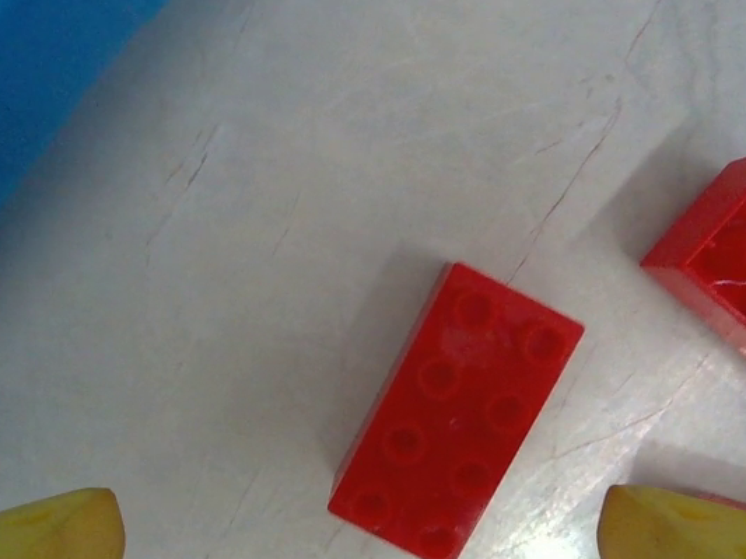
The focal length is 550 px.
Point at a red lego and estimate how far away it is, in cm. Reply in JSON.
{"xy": [476, 374], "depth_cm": 12.0}
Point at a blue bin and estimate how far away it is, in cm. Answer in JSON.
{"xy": [13, 45], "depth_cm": 9.0}
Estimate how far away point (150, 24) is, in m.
0.135
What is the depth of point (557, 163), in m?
0.132
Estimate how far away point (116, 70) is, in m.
0.136
